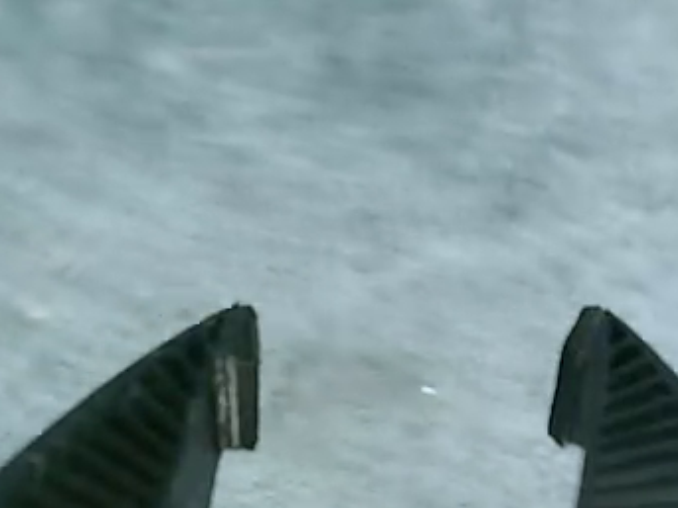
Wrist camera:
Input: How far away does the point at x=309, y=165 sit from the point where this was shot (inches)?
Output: 5.7
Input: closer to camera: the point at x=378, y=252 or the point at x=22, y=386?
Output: point at x=378, y=252
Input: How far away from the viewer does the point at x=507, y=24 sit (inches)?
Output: 5.0
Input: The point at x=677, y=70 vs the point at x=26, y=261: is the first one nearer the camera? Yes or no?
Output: Yes
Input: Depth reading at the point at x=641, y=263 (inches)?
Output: 6.0
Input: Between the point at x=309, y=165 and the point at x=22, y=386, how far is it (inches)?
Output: 3.1
